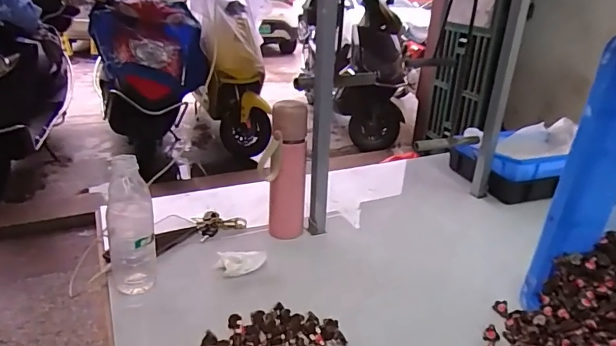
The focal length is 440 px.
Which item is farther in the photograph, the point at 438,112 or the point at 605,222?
the point at 438,112

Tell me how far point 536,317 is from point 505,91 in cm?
234.4

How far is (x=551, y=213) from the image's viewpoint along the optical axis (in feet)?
2.08

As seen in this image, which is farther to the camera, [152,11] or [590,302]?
[152,11]

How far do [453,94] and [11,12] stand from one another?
2.36 metres

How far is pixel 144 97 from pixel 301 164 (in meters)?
2.07

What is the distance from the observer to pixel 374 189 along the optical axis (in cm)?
106.0

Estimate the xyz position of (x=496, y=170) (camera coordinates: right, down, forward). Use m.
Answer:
(0.430, -0.006, 1.003)

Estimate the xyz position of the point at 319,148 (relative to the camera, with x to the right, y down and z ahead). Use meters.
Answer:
(0.020, -0.043, 0.789)

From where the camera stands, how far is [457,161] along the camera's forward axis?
3.715 ft

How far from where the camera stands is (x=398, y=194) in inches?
41.22

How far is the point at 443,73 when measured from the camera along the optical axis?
2581mm

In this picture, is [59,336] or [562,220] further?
[59,336]

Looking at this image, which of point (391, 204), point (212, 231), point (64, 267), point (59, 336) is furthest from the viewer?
point (64, 267)

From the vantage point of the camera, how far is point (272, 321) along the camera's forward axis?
0.62 metres

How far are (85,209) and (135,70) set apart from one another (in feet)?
2.68

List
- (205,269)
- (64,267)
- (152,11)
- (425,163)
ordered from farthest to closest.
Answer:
(152,11), (64,267), (425,163), (205,269)

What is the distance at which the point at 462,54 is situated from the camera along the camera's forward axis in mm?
2513

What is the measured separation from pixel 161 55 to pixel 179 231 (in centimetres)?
195.1

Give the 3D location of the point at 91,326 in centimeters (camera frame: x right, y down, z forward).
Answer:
(-77.1, 55.0, 157.0)

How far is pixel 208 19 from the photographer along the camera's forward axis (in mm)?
2763

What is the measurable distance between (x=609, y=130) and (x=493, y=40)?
2012 millimetres

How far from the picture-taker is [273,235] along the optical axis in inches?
33.21
